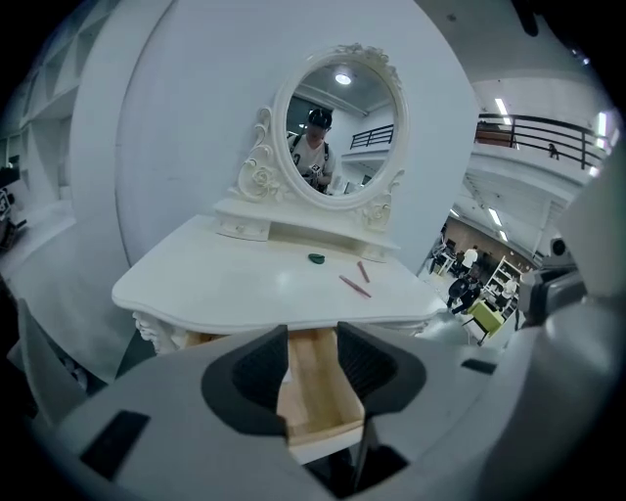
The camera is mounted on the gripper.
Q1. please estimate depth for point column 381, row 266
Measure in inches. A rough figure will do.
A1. 23

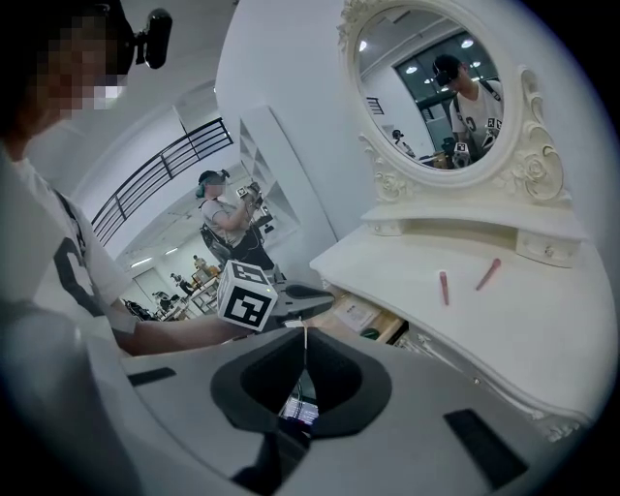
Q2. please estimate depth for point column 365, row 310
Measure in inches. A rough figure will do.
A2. 19

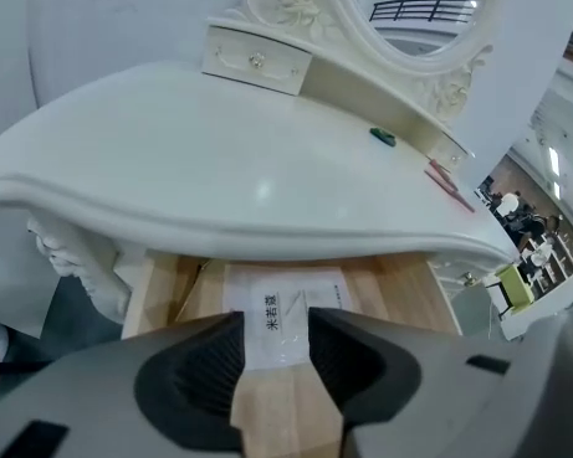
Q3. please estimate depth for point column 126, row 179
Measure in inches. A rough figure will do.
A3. 3

